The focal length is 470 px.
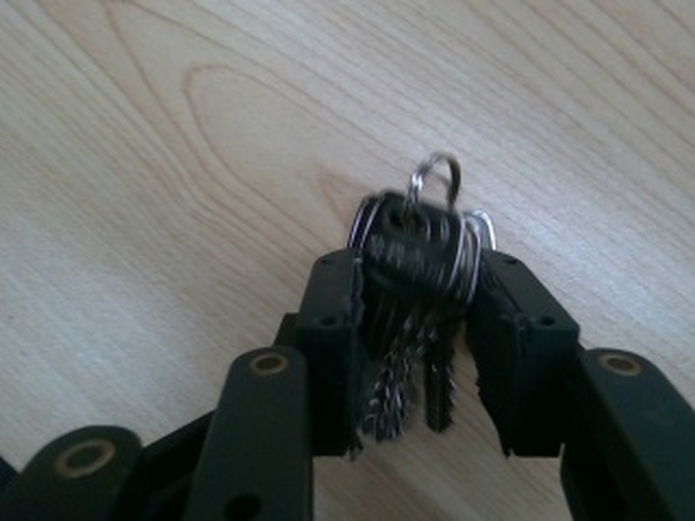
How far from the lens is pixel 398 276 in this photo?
0.087 m

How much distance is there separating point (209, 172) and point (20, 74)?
5.3cm

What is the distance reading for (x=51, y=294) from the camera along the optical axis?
0.118 m

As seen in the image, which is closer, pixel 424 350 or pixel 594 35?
pixel 424 350

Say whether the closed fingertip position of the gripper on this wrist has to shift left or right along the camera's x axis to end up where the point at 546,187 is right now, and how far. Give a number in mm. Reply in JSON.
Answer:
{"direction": "right", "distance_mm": 32}

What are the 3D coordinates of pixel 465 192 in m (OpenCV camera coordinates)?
(0.028, -0.016, 0.111)

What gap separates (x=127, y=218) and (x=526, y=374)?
0.097m

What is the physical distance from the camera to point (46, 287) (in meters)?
0.119

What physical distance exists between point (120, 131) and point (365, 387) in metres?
0.086

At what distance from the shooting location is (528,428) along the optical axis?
7.4 cm

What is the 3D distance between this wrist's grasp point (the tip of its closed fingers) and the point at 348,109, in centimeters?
4.5

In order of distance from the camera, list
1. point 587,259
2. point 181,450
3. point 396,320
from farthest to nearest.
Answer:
point 587,259, point 396,320, point 181,450

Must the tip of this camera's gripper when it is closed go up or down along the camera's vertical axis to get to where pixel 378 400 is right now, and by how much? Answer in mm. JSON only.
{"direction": "down", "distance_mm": 20}

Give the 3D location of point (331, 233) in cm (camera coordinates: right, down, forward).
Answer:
(-0.4, -0.7, 11.4)

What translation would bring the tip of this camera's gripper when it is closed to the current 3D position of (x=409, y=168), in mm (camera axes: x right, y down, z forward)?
(-1, -29, 1)

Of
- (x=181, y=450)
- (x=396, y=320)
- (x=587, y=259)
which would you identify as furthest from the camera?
(x=587, y=259)

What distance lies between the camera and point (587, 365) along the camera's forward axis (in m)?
0.067

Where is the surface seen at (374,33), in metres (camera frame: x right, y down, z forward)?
(0.007, -0.055, 0.114)

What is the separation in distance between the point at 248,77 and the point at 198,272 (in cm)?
4.9

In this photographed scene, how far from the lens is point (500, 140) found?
0.111 metres

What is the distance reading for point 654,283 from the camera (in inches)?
4.24

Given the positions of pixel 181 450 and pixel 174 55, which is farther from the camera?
pixel 174 55

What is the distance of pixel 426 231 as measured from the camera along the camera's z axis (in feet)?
0.284

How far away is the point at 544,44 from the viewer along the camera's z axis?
0.111 m

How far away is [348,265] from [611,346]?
0.225 feet

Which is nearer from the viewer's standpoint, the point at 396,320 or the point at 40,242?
the point at 396,320

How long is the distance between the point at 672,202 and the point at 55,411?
15.7 cm
